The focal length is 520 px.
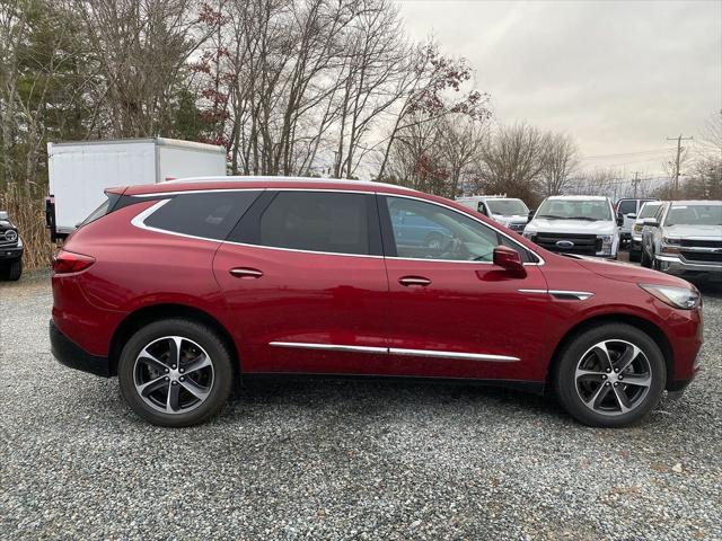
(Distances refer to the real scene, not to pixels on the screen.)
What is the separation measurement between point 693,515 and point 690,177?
4483 centimetres

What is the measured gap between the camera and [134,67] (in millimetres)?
15016

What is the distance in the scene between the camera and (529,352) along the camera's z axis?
3543 millimetres

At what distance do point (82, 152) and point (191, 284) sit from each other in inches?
402

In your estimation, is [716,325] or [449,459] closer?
[449,459]

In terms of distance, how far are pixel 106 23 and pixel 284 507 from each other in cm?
1574

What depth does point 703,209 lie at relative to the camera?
34.0 ft

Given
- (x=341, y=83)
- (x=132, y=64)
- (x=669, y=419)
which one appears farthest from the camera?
(x=341, y=83)

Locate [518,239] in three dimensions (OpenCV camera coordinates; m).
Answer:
(1.10, -0.22, 3.65)

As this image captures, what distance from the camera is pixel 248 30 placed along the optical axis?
16125mm

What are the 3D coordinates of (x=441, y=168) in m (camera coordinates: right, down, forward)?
(3.87, -4.90, 25.05)

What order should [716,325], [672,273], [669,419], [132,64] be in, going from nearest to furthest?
[669,419], [716,325], [672,273], [132,64]

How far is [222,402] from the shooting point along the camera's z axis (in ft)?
11.6

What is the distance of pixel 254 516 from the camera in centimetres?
260

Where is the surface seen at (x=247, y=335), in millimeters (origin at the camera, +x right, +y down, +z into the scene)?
(-753, 431, 3467)

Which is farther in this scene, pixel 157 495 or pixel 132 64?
pixel 132 64

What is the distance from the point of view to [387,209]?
365 cm

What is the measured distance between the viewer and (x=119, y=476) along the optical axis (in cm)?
295

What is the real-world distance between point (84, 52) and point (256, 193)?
16319 mm

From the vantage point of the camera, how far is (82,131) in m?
22.0

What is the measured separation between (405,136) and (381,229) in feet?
62.5

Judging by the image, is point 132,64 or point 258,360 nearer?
point 258,360

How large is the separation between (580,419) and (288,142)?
16.5 metres
